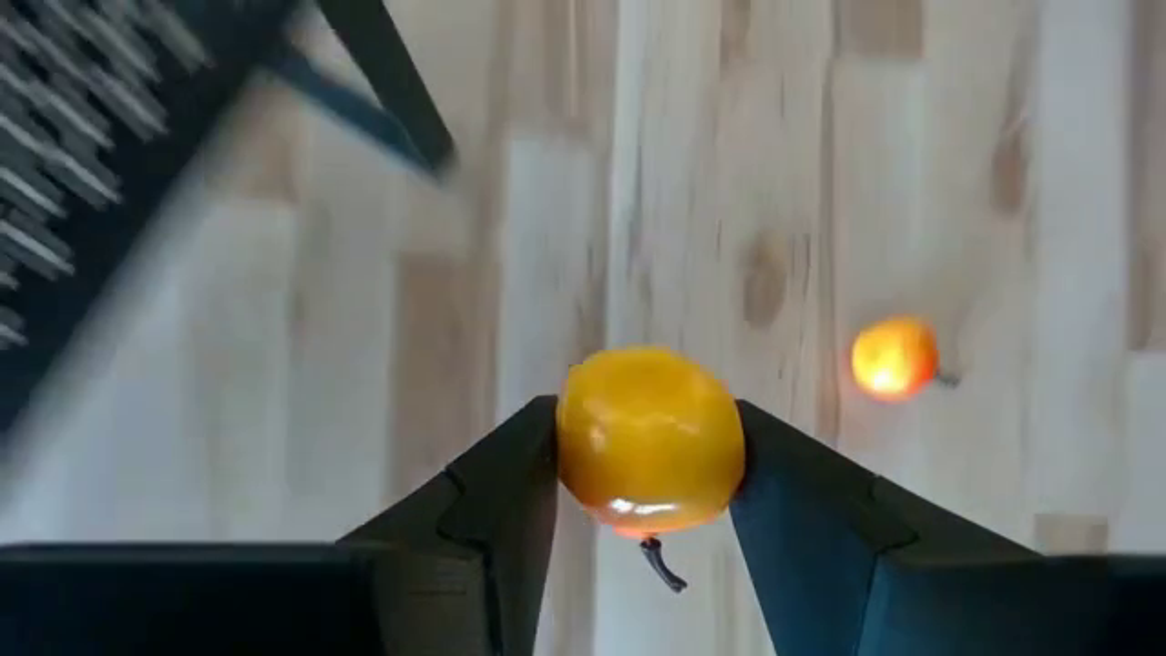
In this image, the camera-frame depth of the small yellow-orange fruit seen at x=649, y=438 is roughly 9 centimetres.
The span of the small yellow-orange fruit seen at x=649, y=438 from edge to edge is 3 centimetres.
